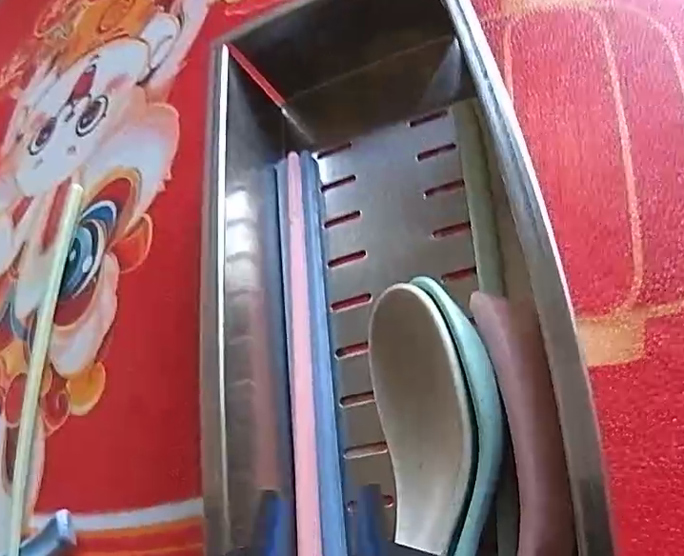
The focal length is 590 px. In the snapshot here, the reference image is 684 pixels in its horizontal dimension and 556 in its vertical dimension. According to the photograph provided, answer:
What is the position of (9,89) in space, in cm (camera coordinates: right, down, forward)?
(-27.2, -16.8, 42.0)

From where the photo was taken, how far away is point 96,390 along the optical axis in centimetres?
22.9

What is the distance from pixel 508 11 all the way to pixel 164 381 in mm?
198

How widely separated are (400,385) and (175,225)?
0.137 m

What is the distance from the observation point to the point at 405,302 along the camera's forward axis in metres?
0.148

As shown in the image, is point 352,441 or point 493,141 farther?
point 352,441

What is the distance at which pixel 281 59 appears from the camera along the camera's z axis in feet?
0.734

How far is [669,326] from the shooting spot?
14.4 centimetres

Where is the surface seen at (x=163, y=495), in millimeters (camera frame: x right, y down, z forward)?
(-64, 77, 194)

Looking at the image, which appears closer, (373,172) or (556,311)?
(556,311)

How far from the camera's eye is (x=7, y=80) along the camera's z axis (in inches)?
17.06

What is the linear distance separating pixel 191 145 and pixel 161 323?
0.288ft

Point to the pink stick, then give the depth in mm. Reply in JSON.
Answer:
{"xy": [303, 464], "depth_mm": 164}

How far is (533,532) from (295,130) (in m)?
0.174

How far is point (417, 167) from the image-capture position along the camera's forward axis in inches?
7.86

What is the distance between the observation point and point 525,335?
0.451 feet

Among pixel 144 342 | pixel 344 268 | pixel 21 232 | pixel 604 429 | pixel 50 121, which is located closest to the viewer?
pixel 604 429

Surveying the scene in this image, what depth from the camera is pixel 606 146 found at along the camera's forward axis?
0.173 meters
